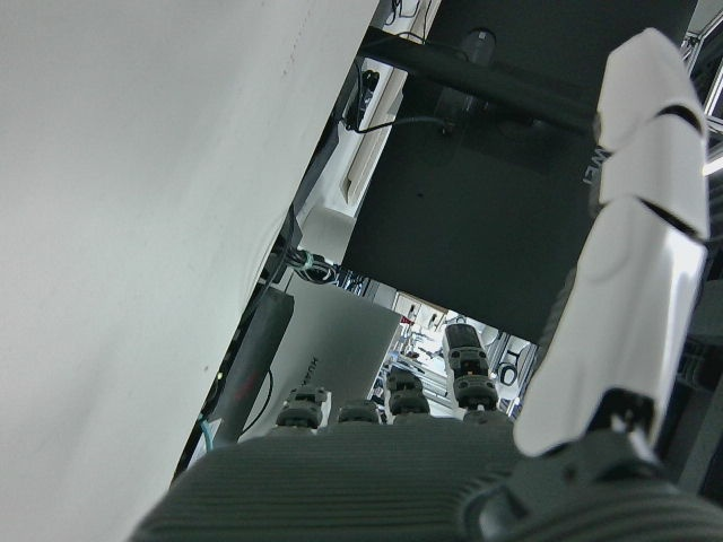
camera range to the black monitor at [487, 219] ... 27.0 inches.
